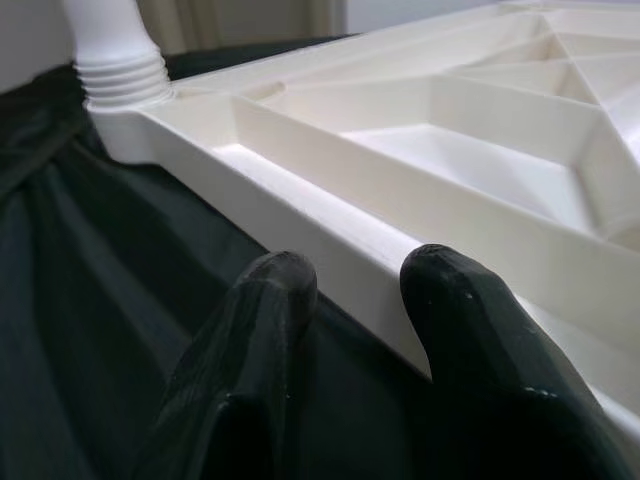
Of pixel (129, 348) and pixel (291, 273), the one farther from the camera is pixel (129, 348).
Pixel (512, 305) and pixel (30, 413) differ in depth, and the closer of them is pixel (512, 305).
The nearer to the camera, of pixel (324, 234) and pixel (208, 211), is pixel (324, 234).
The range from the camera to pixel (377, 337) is 4.6 inches.
